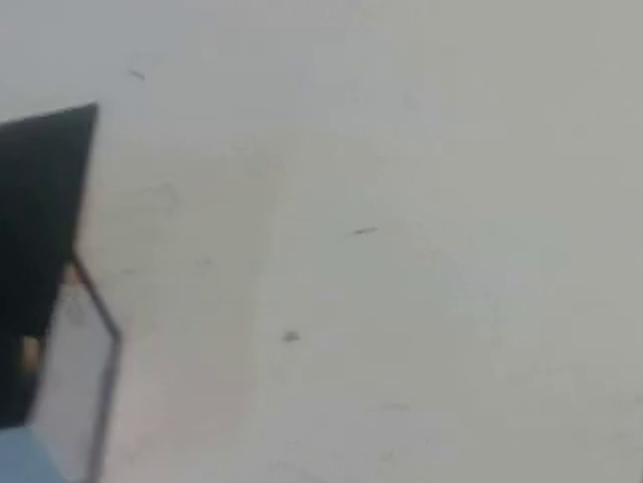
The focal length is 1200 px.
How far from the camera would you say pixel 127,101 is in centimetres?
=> 47.3 centimeters
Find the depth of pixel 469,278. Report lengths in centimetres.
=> 34.9 centimeters
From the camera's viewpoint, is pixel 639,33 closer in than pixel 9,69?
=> Yep
